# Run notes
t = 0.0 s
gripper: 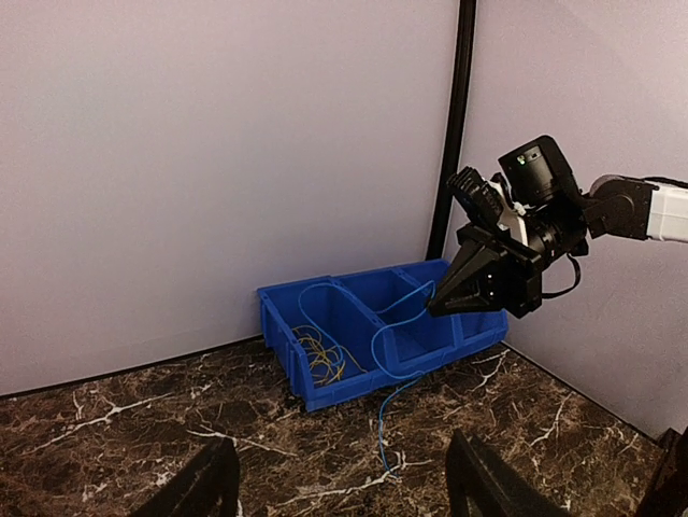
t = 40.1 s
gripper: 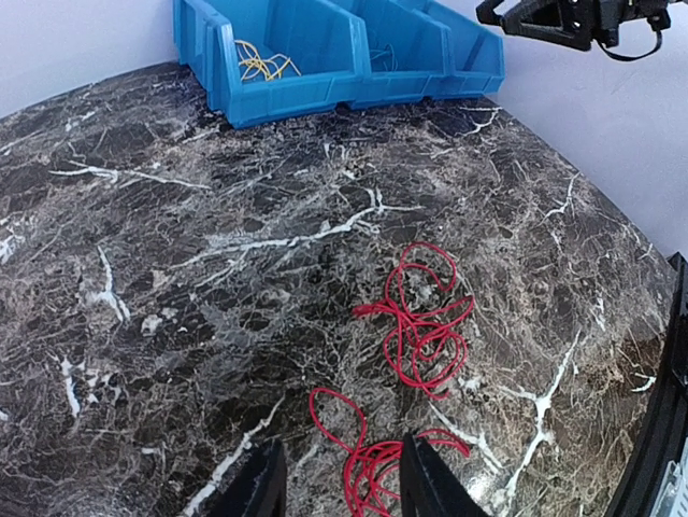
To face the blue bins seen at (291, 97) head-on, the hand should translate 4.7 cm to the left and 9.6 cm up.
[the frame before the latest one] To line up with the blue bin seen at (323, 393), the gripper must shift left.
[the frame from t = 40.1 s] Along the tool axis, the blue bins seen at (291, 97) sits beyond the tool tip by 31.4 cm.
